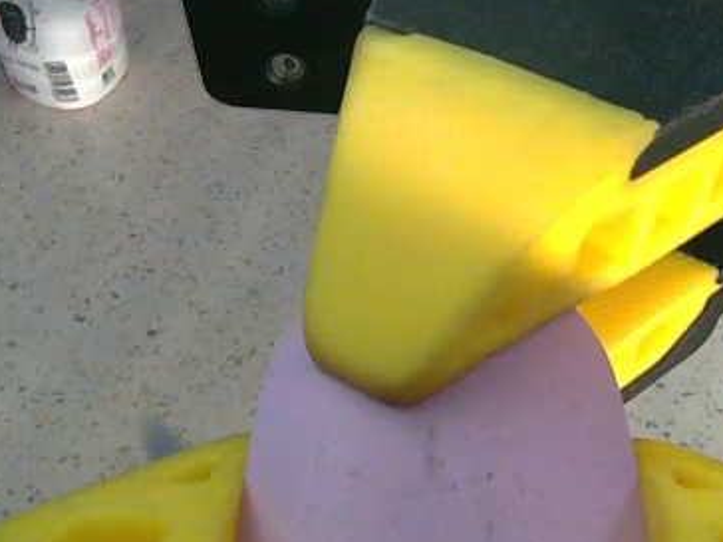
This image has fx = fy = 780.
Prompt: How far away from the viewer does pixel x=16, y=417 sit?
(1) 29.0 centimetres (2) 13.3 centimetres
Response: (1)

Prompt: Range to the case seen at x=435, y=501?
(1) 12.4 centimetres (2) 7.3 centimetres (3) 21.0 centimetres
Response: (2)

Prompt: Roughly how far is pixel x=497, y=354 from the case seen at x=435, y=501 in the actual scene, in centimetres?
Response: 1.7 centimetres

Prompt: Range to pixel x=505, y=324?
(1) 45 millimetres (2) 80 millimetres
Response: (2)

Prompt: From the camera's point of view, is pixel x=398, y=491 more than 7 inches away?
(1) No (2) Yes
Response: (1)

